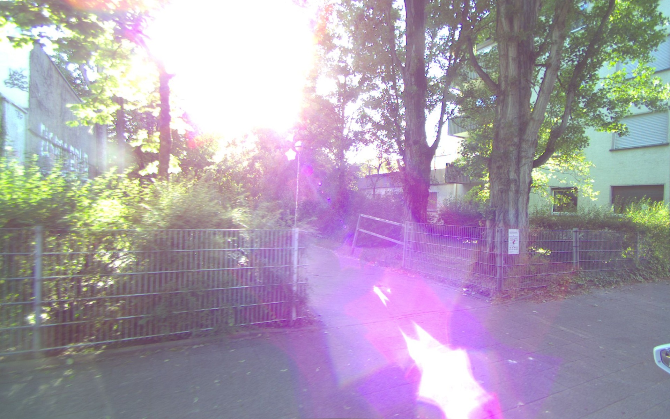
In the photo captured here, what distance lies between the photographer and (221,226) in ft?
13.6

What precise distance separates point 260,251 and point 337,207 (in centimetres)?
912

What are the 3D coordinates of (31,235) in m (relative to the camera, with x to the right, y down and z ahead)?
(-2.60, 0.19, 2.92)

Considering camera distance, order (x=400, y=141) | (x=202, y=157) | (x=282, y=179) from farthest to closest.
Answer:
(x=202, y=157) > (x=282, y=179) > (x=400, y=141)

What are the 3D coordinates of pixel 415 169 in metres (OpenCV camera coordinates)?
(2.41, -1.26, 10.68)

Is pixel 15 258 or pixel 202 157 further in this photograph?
pixel 202 157

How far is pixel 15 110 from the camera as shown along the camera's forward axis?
566 inches

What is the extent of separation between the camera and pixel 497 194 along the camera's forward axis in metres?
7.74

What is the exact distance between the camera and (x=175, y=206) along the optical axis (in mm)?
3895

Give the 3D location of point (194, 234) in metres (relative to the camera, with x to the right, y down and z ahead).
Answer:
(-1.56, 0.23, 3.75)

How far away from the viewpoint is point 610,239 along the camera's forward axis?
807 cm

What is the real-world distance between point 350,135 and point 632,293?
8.73 meters

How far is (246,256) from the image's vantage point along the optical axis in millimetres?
4229

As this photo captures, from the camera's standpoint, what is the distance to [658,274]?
8411mm

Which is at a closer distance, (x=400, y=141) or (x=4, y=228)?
(x=4, y=228)

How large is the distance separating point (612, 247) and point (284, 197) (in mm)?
14392

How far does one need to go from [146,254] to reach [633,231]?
34.4 feet

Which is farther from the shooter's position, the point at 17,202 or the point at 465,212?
the point at 465,212

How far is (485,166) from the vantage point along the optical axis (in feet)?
26.5

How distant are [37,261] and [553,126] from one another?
28.8 ft

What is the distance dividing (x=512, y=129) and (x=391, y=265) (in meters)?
3.89

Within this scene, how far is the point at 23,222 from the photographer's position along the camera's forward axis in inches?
115

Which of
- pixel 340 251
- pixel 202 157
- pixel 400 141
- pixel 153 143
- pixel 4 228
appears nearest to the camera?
pixel 4 228
